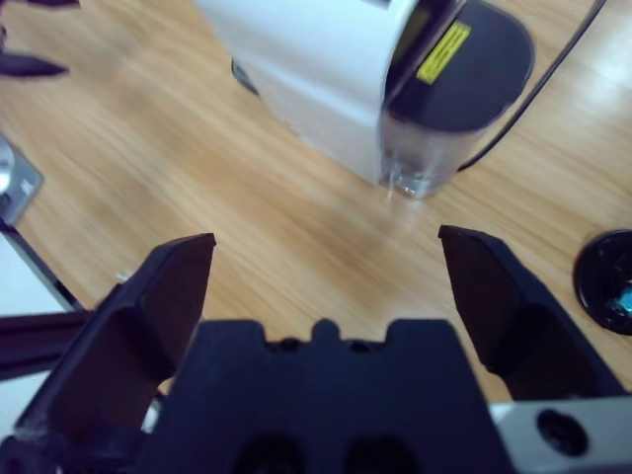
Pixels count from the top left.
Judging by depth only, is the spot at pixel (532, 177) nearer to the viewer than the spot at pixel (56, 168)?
yes
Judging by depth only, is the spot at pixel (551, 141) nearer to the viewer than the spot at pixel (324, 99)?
no
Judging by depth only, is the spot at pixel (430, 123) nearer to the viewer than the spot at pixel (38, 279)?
yes
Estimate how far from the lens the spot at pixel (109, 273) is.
approximately 16.5 inches
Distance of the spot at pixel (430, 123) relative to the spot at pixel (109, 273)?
approximately 18.0 inches
